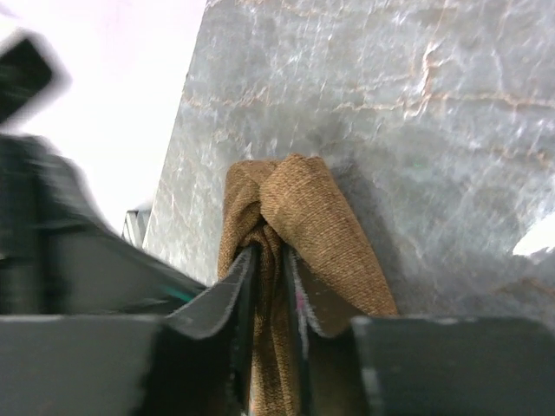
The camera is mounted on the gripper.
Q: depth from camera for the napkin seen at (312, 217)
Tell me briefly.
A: It's about 119mm away.
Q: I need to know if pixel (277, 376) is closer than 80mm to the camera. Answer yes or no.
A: no
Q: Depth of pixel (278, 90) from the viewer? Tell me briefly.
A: It's 174mm away.
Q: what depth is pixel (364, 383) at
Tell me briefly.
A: Close to 33mm.
